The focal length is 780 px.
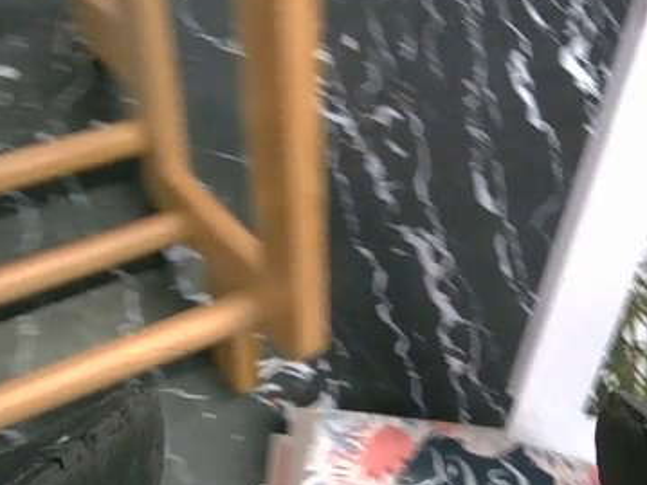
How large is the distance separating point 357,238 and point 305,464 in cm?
14.0

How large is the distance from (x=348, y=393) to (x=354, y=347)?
2.6 centimetres

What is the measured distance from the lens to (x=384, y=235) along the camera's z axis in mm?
452

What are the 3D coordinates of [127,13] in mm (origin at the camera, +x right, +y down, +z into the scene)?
(-78, -91, 331)

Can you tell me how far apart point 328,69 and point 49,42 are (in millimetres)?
150

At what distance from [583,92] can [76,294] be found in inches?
14.03

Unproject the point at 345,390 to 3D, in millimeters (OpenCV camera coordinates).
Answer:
(12, 81, 421)

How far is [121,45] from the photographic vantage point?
1.183 ft

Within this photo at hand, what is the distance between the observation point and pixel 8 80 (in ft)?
1.30

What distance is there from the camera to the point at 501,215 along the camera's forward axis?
485 mm

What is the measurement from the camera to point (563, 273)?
24.6 centimetres

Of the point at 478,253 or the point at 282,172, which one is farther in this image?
the point at 478,253

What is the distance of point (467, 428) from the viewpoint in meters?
0.38

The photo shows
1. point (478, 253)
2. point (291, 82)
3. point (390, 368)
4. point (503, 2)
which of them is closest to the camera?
point (291, 82)

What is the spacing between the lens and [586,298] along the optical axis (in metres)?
0.25

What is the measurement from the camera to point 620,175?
0.765 feet

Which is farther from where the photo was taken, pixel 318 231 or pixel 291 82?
pixel 318 231

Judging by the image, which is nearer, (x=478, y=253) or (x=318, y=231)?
(x=318, y=231)

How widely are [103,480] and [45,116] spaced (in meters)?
0.32

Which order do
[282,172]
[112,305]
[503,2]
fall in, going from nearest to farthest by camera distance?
[282,172] < [112,305] < [503,2]

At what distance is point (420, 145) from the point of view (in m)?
0.48

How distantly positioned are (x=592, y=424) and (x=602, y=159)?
9.1cm

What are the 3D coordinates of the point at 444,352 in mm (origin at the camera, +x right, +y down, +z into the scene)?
(71, 64, 448)
